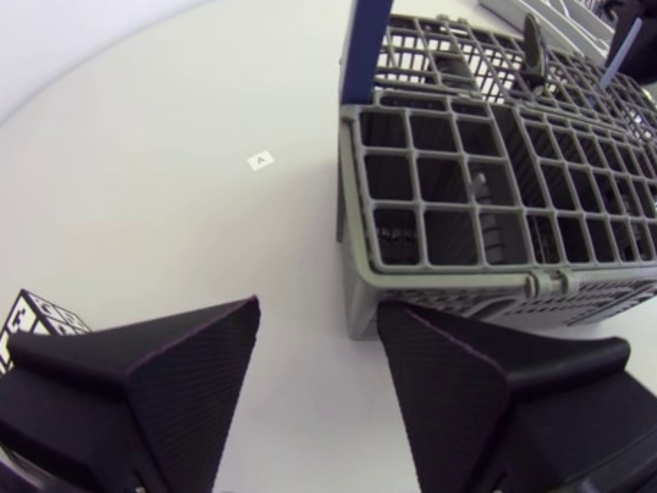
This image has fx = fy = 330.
Question: Estimate the camera's range to point (152,26).
(1) 37 cm
(2) 23 cm
Answer: (1)

Question: Need depth of point (350,371) from the camera.
(1) 37 cm
(2) 148 cm
(3) 18 cm
(4) 74 cm
Answer: (3)

Question: Tell me if point (262,309) is nearer to the camera than 40 cm.
(1) Yes
(2) No
Answer: (1)

Question: What's the depth to point (97,268)?
(1) 12 cm
(2) 21 cm
Answer: (2)

